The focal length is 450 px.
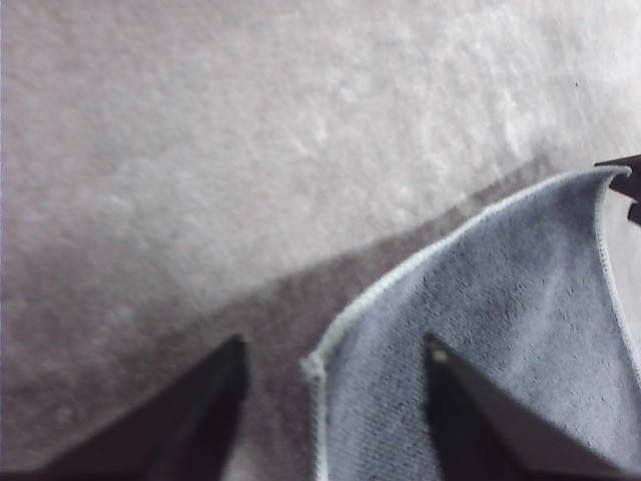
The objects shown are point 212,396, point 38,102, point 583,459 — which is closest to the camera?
point 583,459

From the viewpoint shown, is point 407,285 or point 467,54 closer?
point 407,285

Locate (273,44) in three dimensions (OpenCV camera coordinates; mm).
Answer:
(-21, -68, 160)

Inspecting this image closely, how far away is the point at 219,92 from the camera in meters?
0.143

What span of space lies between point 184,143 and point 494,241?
0.151 m

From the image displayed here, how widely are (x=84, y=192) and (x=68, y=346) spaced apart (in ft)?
0.123

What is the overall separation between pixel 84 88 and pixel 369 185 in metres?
0.100

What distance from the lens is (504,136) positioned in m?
0.246

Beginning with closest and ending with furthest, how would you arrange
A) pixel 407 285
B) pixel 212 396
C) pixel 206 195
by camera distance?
pixel 212 396, pixel 206 195, pixel 407 285

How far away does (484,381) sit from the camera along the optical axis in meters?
0.098

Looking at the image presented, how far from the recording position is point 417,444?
168mm

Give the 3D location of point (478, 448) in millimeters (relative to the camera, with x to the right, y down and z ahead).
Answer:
(26, 38, 84)

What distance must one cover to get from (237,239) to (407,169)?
0.086m

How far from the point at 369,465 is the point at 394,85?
149 mm

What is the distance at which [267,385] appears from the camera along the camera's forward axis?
0.137 meters

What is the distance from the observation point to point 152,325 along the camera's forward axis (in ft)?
0.394

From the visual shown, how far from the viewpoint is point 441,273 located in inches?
7.52

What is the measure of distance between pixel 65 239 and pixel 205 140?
0.048 metres

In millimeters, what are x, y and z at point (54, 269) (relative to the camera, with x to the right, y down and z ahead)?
(-66, 7, 109)

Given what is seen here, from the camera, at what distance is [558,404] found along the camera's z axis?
23.3 cm

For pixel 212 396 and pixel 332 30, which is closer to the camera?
pixel 212 396

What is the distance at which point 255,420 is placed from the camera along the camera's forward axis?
0.437 feet
